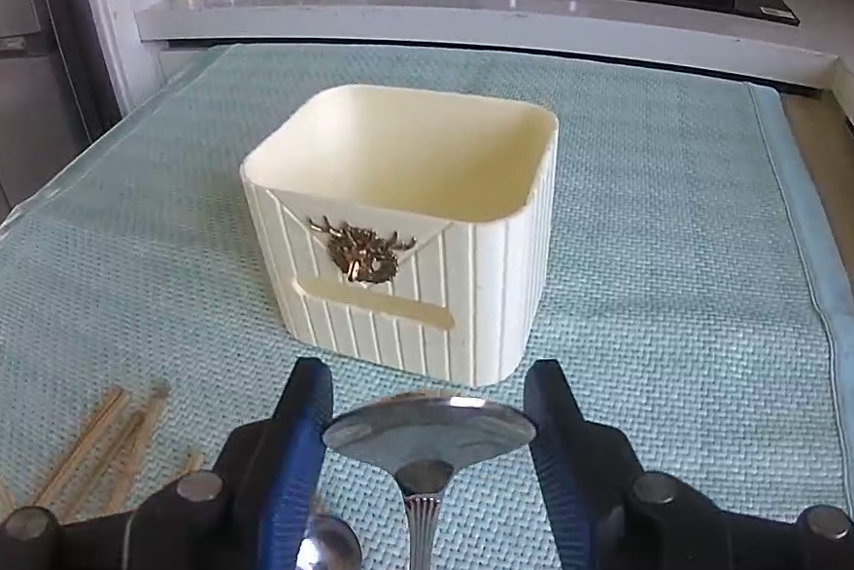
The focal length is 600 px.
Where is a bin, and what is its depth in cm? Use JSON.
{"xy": [405, 222], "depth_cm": 28.2}
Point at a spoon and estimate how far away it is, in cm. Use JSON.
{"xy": [424, 440], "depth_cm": 10.2}
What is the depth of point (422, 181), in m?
0.407
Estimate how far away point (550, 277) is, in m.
0.418
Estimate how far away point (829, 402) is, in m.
0.302
